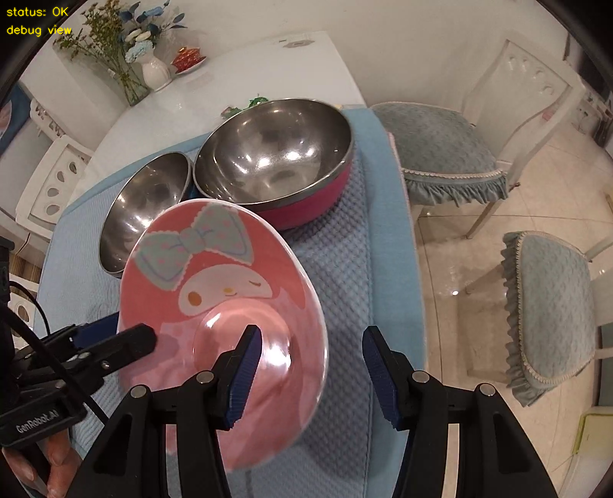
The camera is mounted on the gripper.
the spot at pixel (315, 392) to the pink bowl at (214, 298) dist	10.9 cm
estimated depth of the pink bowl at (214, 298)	16.6 cm
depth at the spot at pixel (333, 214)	18.3 cm
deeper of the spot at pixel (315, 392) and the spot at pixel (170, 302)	The spot at pixel (170, 302)
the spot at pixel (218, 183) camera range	16.8 cm
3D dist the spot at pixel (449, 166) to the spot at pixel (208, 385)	74.0 cm
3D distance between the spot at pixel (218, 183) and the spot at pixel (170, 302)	9.8 cm
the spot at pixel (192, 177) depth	14.8 cm
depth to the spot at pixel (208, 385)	7.0 cm
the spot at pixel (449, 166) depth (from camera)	54.9 cm
